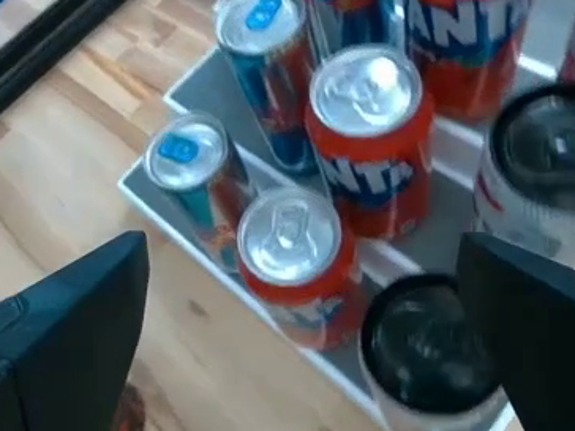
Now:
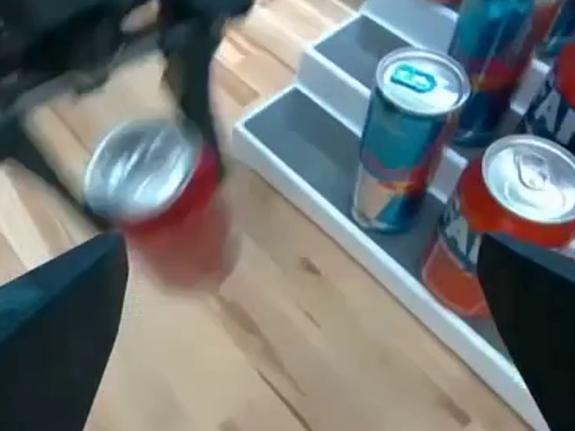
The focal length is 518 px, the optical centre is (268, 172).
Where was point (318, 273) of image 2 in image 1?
[204, 314]
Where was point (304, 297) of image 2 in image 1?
[192, 341]
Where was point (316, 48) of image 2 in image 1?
[173, 95]
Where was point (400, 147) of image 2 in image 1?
[190, 213]
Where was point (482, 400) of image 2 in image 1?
[356, 422]
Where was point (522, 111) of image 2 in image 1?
hidden
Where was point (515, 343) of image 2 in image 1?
on the gripper
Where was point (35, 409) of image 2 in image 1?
on the gripper
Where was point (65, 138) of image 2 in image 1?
out of view
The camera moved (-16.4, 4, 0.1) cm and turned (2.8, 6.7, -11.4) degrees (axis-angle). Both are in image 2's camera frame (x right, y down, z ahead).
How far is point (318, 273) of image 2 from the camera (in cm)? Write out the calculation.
In image 1: (204, 314)
Lens distortion: small
Corrected for the turn = (204, 314) rotated by (-2.8, -6.7, 11.4) degrees = (110, 323)
Parallax in x = 110 - 318 = -208 px
Pixels from centre = 110 - 268 = -158 px
Depth = (focal length · move right - pixels from centre · move ahead) / parallax = (518 · (-16.4) - (-158) · 0.1) / (-208) = (-8495.2 - (-15.8)) / (-208) = -8479.4 / (-208) = 40.8 cm
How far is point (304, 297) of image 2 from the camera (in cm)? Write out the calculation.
In image 1: (192, 341)
Lens distortion: small
Corrected for the turn = (192, 341) rotated by (-2.8, -6.7, 11.4) degrees = (91, 349)
Parallax in x = 91 - 304 = -213 px
Pixels from centre = 91 - 268 = -177 px
Depth = (focal length · move right - pixels from centre · move ahead) / parallax = (518 · (-16.4) - (-177) · 0.1) / (-213) = (-8495.2 - (-17.7)) / (-213) = -8477.5 / (-213) = 39.8 cm
